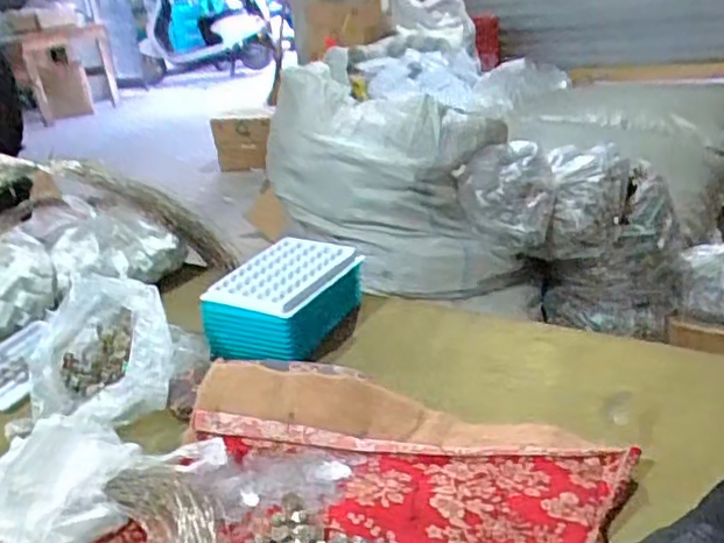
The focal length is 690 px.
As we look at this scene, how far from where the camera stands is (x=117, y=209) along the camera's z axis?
77.6 centimetres

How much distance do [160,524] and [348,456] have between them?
0.125 meters

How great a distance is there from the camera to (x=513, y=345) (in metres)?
0.566

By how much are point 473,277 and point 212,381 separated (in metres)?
1.210

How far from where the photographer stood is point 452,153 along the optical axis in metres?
1.682

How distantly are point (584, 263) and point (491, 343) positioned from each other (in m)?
1.138

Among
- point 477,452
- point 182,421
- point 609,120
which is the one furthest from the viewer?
point 609,120

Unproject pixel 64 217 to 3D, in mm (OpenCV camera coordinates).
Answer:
(-341, -62, 794)

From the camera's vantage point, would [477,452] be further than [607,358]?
No

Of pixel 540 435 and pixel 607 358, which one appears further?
pixel 607 358

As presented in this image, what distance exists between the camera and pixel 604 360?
1.748ft

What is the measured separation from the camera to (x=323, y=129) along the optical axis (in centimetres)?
170.1

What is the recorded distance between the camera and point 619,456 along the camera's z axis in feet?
1.384

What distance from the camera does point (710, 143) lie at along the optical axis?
251.9 cm

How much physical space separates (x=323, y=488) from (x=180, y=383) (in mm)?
152

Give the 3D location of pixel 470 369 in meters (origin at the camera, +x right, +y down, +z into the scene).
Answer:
(0.087, 0.079, 0.555)

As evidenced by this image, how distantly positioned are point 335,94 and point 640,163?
30.01 inches

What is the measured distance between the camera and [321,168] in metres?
1.741

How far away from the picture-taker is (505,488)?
16.24 inches

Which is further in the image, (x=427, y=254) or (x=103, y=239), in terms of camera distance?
(x=427, y=254)

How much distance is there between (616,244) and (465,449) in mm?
1293

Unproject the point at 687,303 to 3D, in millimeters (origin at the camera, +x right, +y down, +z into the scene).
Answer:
(767, 76, 1632)

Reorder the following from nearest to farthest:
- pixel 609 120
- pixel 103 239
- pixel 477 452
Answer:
pixel 477 452, pixel 103 239, pixel 609 120
